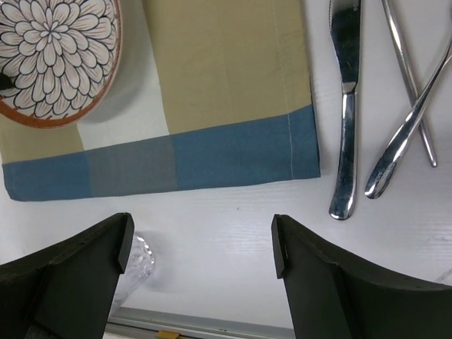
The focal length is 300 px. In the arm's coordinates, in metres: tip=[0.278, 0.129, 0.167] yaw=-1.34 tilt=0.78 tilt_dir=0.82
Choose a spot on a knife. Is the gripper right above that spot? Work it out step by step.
Knife: pixel (345, 11)
Where the gripper would land: (284, 169)
Offset right in the picture ≈ 0.039 m
Offset up in the picture ≈ 0.125 m
Picture right, in the arm's axes = (cos(yaw), sin(yaw)) = (cos(-1.34), sin(-1.34)) = (0.229, -0.973)
Picture up, in the arm's axes = (-sin(yaw), cos(yaw)) = (0.973, 0.229)
Move = offset right × picture right + offset up × picture up = 0.039 × (0.229, -0.973) + 0.125 × (0.973, 0.229) = (0.131, -0.009) m
New position = tip + move = (0.278, 0.129) + (0.131, -0.009) = (0.409, 0.120) m
Distance to move = √(0.131² + (-0.009)²) = 0.131 m
Lined up (within 0.02 m)? 0.131 ≥ 0.02, so no
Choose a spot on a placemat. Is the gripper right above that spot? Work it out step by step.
Placemat: pixel (207, 108)
Where the gripper would land: (284, 169)
Offset right in the picture ≈ -0.080 m
Offset up in the picture ≈ 0.054 m
Picture right, in the arm's axes = (cos(yaw), sin(yaw)) = (cos(-1.34), sin(-1.34)) = (0.229, -0.973)
Picture up, in the arm's axes = (-sin(yaw), cos(yaw)) = (0.973, 0.229)
Move = offset right × picture right + offset up × picture up = -0.080 × (0.229, -0.973) + 0.054 × (0.973, 0.229) = (0.034, 0.090) m
New position = tip + move = (0.278, 0.129) + (0.034, 0.090) = (0.312, 0.219) m
Distance to move = √(0.034² + 0.090²) = 0.096 m
Lined up (within 0.02 m)? 0.096 ≥ 0.02, so no
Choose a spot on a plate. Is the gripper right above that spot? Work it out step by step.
Plate: pixel (56, 48)
Where the gripper would land: (284, 169)
Offset right in the picture ≈ -0.253 m
Offset up in the picture ≈ 0.119 m
Picture right, in the arm's axes = (cos(yaw), sin(yaw)) = (cos(-1.34), sin(-1.34)) = (0.229, -0.973)
Picture up, in the arm's axes = (-sin(yaw), cos(yaw)) = (0.973, 0.229)
Move = offset right × picture right + offset up × picture up = -0.253 × (0.229, -0.973) + 0.119 × (0.973, 0.229) = (0.058, 0.273) m
New position = tip + move = (0.278, 0.129) + (0.058, 0.273) = (0.336, 0.402) m
Distance to move = √(0.058² + 0.273²) = 0.279 m
Lined up (within 0.02 m)? 0.279 ≥ 0.02, so no
